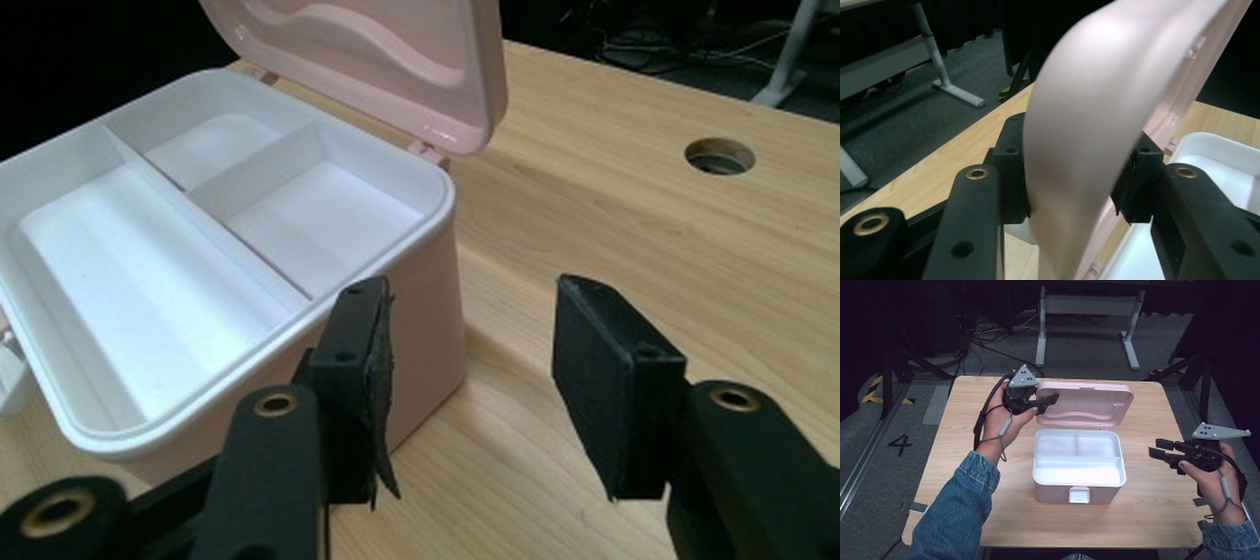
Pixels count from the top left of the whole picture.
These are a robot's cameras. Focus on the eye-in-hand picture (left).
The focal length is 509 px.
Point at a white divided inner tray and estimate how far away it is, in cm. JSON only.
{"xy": [171, 234], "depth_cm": 24.6}
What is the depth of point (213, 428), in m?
0.16
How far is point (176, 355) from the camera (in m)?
0.20
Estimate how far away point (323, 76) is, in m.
0.28
